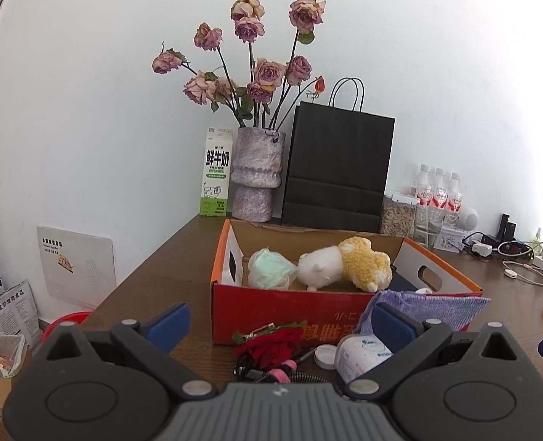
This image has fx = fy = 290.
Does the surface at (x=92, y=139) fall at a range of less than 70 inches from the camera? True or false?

True.

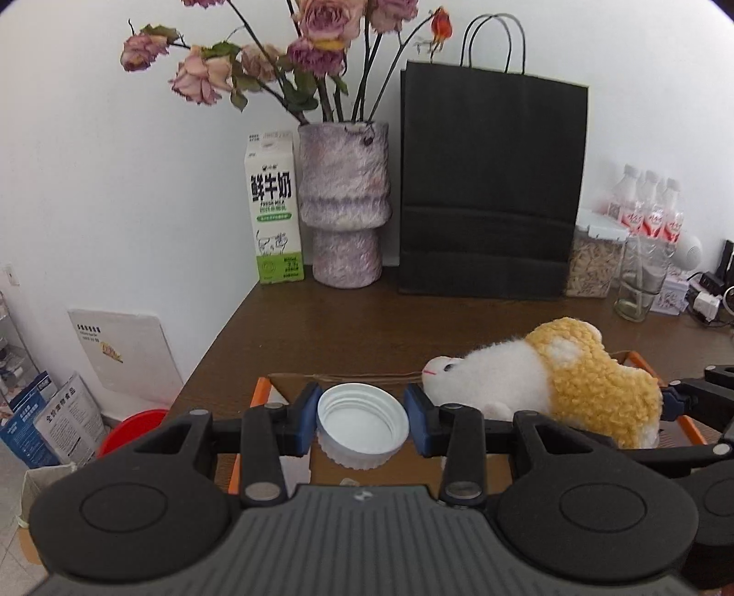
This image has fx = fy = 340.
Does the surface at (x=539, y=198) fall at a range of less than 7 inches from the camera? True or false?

False.

